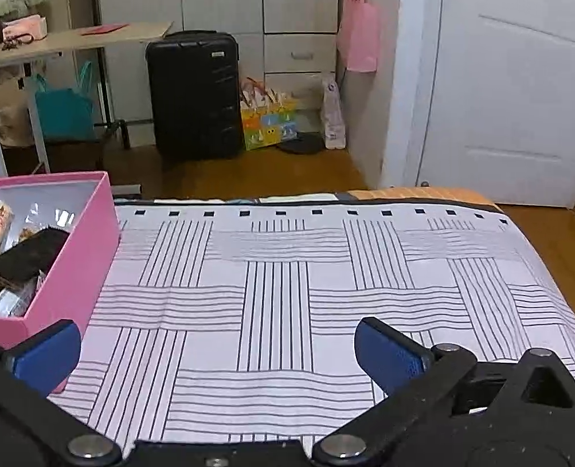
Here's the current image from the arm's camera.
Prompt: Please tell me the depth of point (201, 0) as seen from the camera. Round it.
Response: 160cm

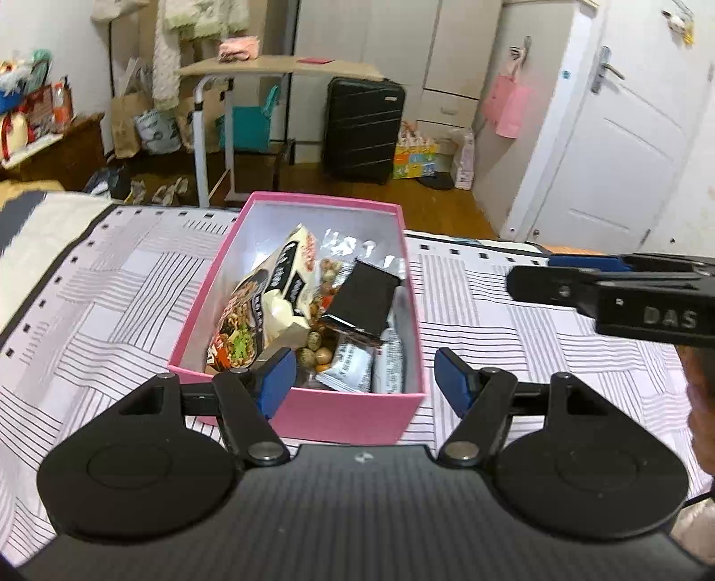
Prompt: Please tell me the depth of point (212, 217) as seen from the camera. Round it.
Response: 56cm

